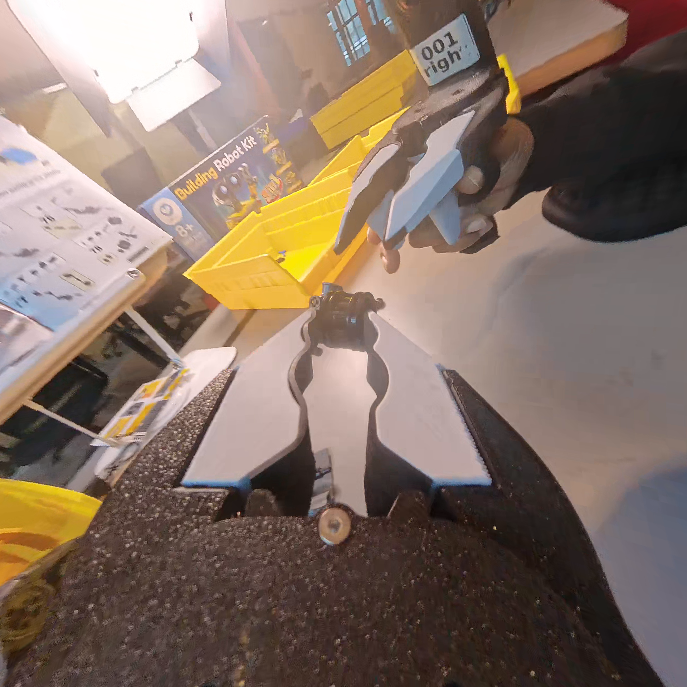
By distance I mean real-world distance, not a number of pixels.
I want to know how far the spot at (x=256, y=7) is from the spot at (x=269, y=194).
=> 101.1cm.
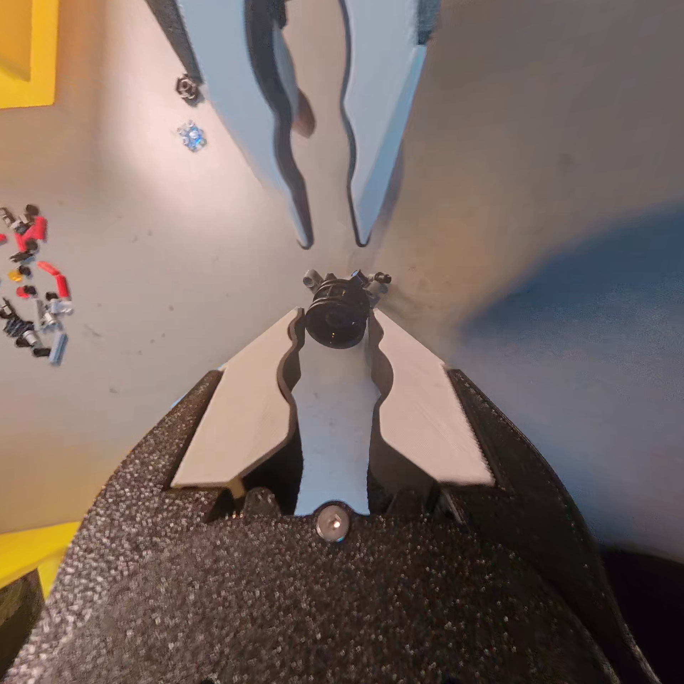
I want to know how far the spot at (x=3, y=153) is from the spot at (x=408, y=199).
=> 31.2cm.
